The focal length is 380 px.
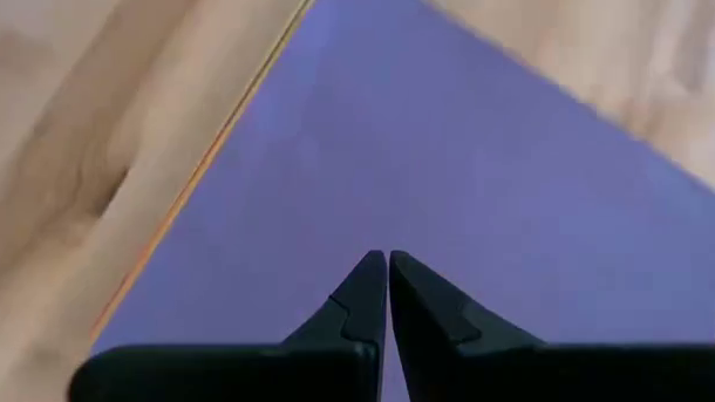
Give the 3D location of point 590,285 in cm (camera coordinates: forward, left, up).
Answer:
(22.1, -13.7, -5.0)

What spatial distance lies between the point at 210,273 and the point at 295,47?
4.71 inches

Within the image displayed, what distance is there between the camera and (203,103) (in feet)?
0.591

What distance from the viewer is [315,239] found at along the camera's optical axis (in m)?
0.184

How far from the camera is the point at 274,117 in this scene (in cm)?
18.7

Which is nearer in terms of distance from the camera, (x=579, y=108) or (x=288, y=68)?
(x=288, y=68)

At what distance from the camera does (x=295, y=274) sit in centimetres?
17.9

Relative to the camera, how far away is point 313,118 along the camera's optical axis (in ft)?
0.630

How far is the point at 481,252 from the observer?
205 mm

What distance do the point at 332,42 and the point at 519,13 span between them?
0.126 meters

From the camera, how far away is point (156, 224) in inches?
6.58

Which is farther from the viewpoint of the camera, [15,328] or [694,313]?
[694,313]

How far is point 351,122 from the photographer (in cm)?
19.7

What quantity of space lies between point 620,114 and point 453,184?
13.6 cm

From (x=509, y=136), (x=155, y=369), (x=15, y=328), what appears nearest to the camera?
(x=155, y=369)

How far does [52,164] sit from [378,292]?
6.40 inches

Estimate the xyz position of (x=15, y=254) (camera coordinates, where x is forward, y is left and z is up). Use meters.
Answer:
(0.152, 0.139, -0.022)

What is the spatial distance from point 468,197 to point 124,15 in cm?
19.2

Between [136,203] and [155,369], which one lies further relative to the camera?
[136,203]

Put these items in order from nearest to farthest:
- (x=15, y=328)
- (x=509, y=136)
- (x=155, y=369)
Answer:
(x=155, y=369), (x=15, y=328), (x=509, y=136)

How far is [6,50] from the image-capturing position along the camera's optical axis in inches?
6.39

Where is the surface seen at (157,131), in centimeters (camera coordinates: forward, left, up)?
(17.3, 9.2, 3.2)
